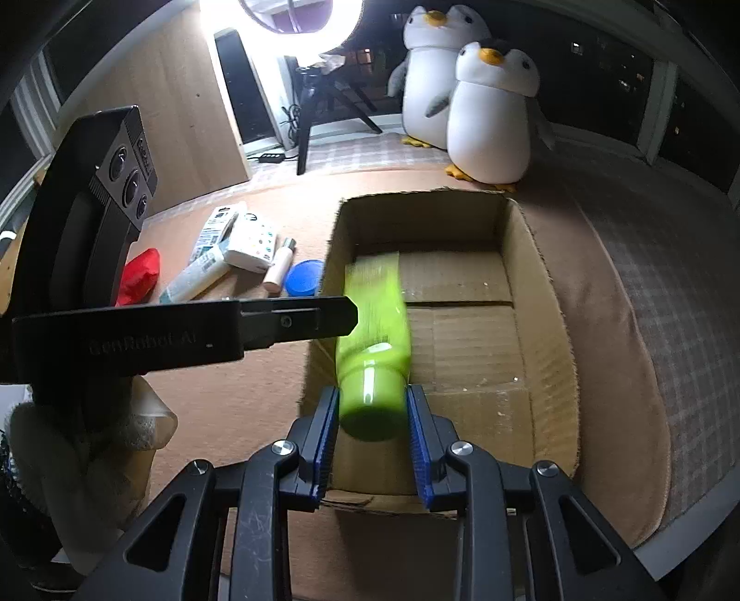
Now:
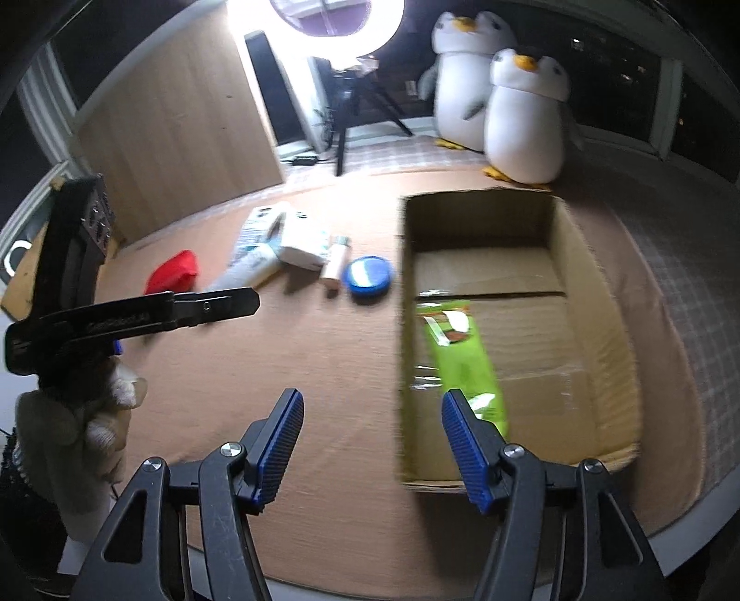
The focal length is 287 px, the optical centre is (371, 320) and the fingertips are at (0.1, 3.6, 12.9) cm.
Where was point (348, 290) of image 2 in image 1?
[286, 294]
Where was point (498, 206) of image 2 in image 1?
[445, 208]
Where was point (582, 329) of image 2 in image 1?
[526, 344]
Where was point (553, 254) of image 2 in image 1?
[505, 260]
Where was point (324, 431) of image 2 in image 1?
[254, 433]
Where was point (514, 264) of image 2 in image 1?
[463, 270]
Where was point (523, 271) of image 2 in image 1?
[472, 278]
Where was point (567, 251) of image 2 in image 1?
[517, 257]
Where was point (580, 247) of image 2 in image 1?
[530, 253]
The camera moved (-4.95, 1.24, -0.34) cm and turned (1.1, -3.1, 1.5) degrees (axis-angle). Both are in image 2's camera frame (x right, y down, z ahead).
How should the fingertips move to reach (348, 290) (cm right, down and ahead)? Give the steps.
In image 1: (286, 294)
Lens distortion: small
Without the rotation = (286, 294) rotated by (-1.1, 3.1, -1.5) degrees = (302, 302)
Parallax in x = 302 - 348 = -46 px
Pixels from centre = 302 - 371 = -69 px
Depth = (focal length × move right - pixels from centre × move ahead) / parallax = (287 × (-4.95) - (-69) × (-0.34)) / (-46) = (-1420.65 - 23.46) / (-46) = -1444.11 / (-46) = 31.4 cm
Right of the camera = (x - centre x) × depth / focal length = (348 - 371) × 31.4 / 287 = -2.5 cm
Down from the camera = (y - centre y) × depth / focal length = (290 - 320) × 31.4 / 287 = -3.3 cm
From the fingertips = (right, down, depth) - fingertips = (-2.5, -3.3, 31.4) - (0.1, 3.6, 12.9) = (-2.6, -6.9, 18.5) cm
Between the fingers? no
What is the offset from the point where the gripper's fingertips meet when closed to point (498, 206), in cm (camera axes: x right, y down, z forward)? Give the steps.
In image 1: (445, 208)
Lens distortion: too large to triangulate
Depth ≈ 26.7 cm
Right of the camera ≈ 13.6 cm
Down from the camera ≈ -12.2 cm
From the fingertips = (right, down, depth) - fingertips = (13.6, -12.2, 26.7) - (0.1, 3.6, 12.9) = (13.5, -15.8, 13.8) cm
Between the fingers? no
